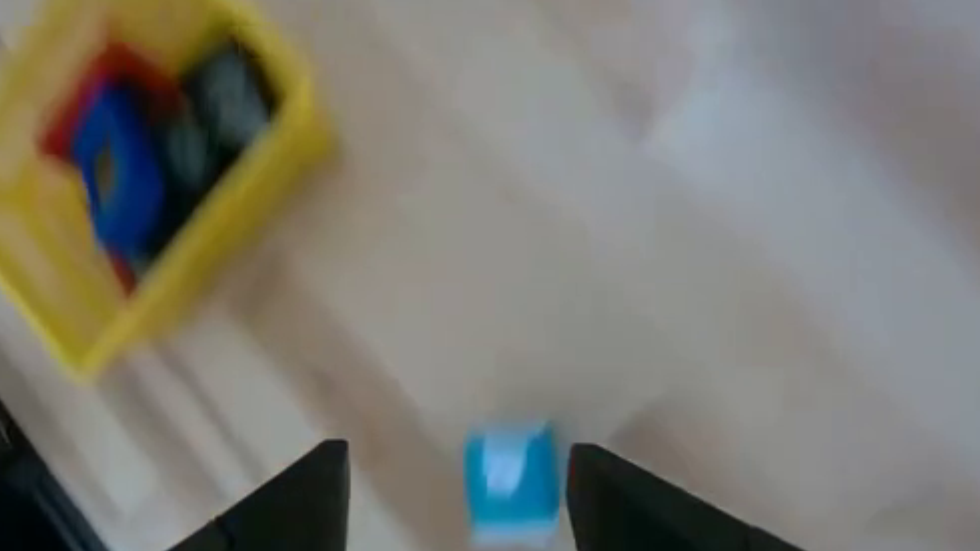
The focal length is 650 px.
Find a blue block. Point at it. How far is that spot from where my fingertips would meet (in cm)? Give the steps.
Where the fingertips would meet: at (464, 470), depth ~ 10.9 cm
Blue block: at (514, 485), depth ~ 22.7 cm
Forward = object depth - fingertip depth = 22.7 - 10.9 = 11.8 cm
Right of the fingertips ~ 2.9 cm
Down from the fingertips ~ 2.6 cm
Distance = sqrt(forward**2 + right**2 + down**2) = sqrt(11.8**2 + 2.9**2 + 2.6**2) = 12.4 cm
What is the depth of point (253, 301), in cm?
29.1
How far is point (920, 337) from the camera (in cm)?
21.2
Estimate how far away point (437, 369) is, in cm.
26.7
